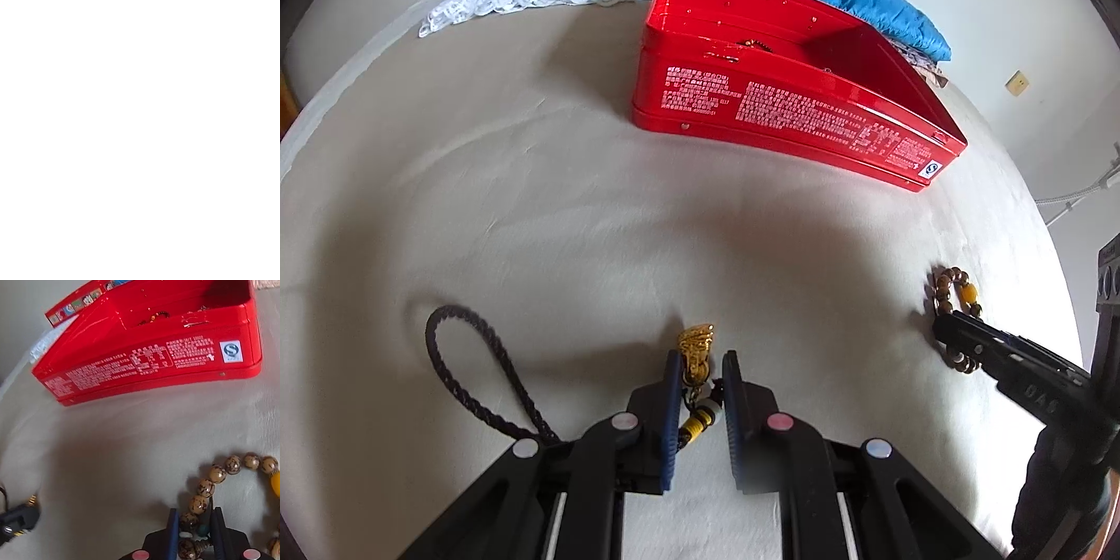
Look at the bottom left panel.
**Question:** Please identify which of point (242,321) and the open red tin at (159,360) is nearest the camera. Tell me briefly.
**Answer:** Point (242,321), I think.

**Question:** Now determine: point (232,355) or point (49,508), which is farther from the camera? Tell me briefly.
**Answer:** Point (49,508) is farther.

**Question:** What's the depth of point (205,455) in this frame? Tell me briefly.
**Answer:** 13.8 centimeters.

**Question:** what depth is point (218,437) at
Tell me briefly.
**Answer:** 14.2 centimeters.

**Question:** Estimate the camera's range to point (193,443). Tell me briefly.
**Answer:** That's 14.9 centimeters.

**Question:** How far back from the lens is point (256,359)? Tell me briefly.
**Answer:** Around 15.0 centimeters.

